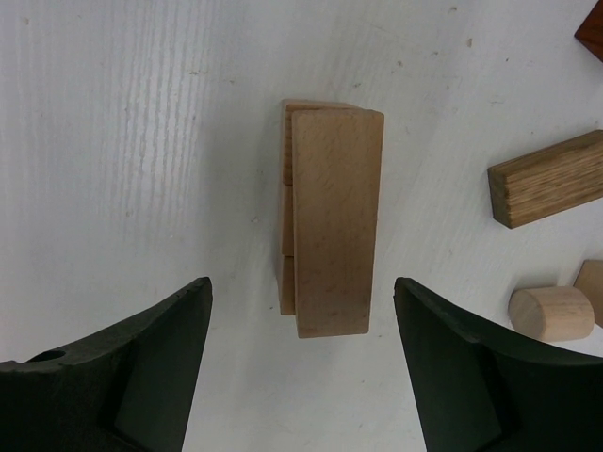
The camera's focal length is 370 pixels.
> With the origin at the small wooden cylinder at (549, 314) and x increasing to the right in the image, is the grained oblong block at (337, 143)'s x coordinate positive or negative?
Negative
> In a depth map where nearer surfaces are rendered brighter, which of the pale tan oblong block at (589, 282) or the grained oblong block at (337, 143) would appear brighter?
The grained oblong block
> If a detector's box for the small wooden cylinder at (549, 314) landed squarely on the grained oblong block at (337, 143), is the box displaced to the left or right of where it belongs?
Left
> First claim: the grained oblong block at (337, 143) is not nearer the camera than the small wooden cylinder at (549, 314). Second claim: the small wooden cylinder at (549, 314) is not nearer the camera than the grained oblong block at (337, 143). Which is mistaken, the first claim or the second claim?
The first claim
